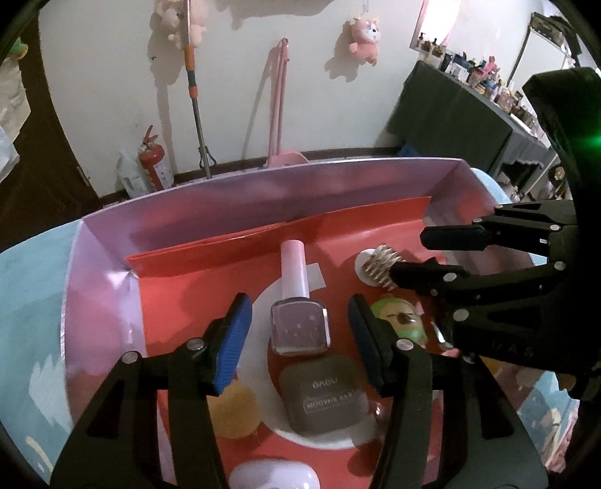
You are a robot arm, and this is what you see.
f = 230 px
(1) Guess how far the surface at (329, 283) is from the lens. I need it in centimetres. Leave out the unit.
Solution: 16.7
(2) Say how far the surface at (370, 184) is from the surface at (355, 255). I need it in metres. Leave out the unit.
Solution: 0.057
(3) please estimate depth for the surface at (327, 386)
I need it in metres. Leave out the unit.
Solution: 0.112
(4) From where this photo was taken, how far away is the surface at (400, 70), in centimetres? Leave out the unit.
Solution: 93.9
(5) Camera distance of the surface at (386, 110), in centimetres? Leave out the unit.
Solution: 117.4
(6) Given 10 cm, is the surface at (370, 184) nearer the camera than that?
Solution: Nope
